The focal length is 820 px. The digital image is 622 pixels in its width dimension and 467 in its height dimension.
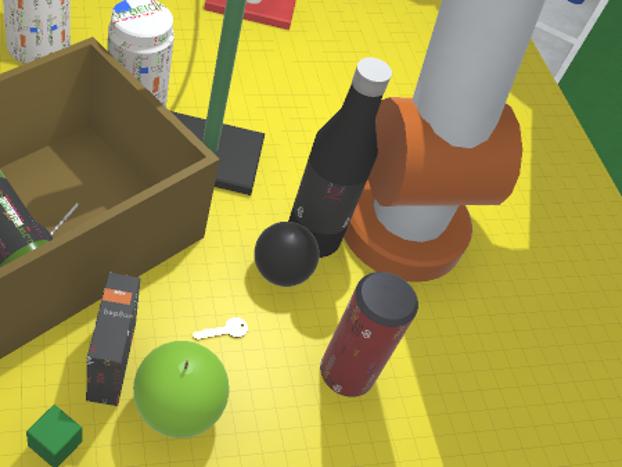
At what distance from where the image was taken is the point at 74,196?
0.831 meters

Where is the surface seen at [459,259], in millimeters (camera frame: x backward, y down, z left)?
(-880, 28, -154)

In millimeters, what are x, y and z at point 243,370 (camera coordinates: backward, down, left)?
(-757, 127, 63)

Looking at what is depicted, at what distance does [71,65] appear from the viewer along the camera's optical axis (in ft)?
2.641

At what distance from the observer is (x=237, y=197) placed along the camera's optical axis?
34.74 inches

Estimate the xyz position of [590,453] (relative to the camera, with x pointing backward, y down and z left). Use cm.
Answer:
(-78.9, 20.3, -25.7)

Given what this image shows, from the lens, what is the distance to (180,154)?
777mm

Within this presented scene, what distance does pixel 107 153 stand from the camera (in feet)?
2.874

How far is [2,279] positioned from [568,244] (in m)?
0.619

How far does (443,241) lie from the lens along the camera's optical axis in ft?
2.826

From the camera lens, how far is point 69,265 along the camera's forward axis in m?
0.684

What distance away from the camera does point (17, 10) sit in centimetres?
87.2

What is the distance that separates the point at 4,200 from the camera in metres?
0.689
